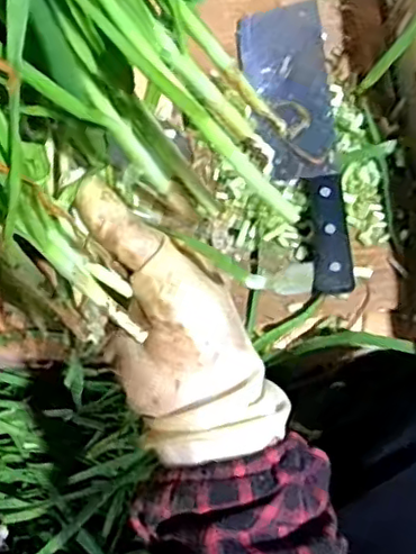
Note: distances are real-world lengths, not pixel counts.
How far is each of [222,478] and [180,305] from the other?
0.259ft

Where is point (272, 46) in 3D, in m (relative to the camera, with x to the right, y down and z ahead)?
(0.053, -0.201, 0.607)

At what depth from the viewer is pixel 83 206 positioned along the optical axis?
294 mm

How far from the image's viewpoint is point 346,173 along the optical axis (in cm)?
58.7

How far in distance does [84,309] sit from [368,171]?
37.6cm

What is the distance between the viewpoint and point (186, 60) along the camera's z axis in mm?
281

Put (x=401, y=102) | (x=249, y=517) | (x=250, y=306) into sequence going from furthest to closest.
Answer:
(x=401, y=102), (x=250, y=306), (x=249, y=517)

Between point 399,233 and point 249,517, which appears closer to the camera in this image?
point 249,517

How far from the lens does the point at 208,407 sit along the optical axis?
30.6cm

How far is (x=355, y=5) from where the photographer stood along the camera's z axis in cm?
65.9

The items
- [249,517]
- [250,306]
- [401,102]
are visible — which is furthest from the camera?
[401,102]

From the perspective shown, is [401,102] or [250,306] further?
[401,102]

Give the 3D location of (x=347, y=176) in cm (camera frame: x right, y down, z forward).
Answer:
(11.3, -8.3, 58.8)

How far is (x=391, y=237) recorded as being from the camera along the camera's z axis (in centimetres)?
58.0

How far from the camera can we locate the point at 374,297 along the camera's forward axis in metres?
0.57

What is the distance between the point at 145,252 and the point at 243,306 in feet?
0.83

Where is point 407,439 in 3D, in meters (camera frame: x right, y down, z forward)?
(0.112, 0.094, 0.405)

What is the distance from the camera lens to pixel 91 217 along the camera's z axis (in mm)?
295

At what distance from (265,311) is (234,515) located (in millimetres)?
267

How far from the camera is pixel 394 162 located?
600 millimetres

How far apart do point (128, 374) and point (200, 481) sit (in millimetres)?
63

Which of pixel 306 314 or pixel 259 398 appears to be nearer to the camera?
pixel 259 398
